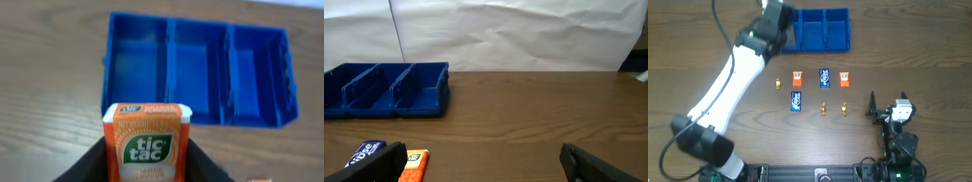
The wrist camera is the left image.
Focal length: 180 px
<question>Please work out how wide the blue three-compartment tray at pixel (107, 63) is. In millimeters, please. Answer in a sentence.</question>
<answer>In reality, the blue three-compartment tray at pixel (107, 63) is 169mm wide.</answer>
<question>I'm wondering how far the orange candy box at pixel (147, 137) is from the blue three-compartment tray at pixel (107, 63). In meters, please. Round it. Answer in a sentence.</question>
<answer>The actual distance between the blue three-compartment tray at pixel (107, 63) and the orange candy box at pixel (147, 137) is close to 0.20m.</answer>
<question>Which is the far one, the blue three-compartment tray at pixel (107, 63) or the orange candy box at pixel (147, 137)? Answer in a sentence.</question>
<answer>Of the blue three-compartment tray at pixel (107, 63) and the orange candy box at pixel (147, 137), the one farther from the camera is the blue three-compartment tray.</answer>
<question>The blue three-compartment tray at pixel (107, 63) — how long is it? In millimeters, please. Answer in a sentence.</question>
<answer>The actual length of the blue three-compartment tray at pixel (107, 63) is close to 296mm.</answer>
